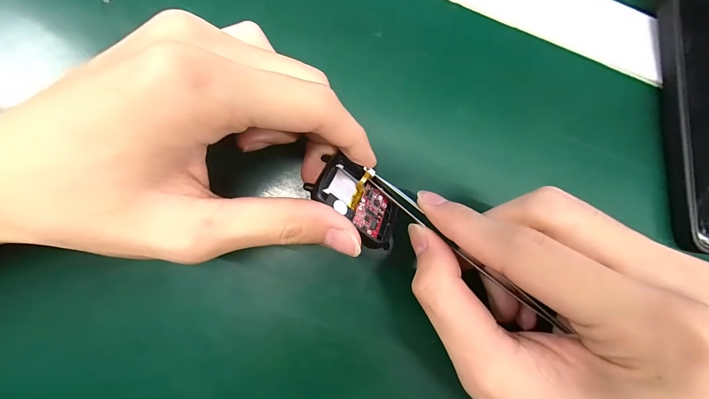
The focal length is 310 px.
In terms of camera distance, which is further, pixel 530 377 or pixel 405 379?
pixel 405 379

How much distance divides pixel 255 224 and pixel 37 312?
12.5cm

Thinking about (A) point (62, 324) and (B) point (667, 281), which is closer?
(B) point (667, 281)

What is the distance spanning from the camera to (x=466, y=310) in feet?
0.393

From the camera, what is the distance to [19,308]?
0.147m

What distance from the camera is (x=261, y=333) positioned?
0.163m

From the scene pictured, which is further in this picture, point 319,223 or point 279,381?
point 279,381

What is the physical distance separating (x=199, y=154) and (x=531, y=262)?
4.67 inches

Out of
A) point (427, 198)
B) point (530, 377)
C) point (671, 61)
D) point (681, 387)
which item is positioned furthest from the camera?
point (671, 61)

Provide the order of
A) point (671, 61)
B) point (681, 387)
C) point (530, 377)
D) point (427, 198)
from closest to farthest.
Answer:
point (681, 387)
point (530, 377)
point (427, 198)
point (671, 61)

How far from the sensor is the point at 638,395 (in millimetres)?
90

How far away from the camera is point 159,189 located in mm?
105

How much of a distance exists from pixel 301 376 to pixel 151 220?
112mm

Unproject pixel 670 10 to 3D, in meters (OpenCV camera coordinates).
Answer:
(0.180, -0.108, 0.176)

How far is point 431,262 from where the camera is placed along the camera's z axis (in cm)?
13.2

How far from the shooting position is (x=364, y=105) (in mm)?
236

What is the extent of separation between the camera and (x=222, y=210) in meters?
0.115

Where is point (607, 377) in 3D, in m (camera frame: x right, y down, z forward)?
(0.078, 0.055, 0.095)

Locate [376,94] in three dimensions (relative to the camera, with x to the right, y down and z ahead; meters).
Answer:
(0.017, -0.080, 0.234)

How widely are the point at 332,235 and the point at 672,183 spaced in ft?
0.656

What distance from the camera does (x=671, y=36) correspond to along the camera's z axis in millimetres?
176

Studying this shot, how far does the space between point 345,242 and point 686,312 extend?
104 millimetres

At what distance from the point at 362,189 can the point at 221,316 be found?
98 mm
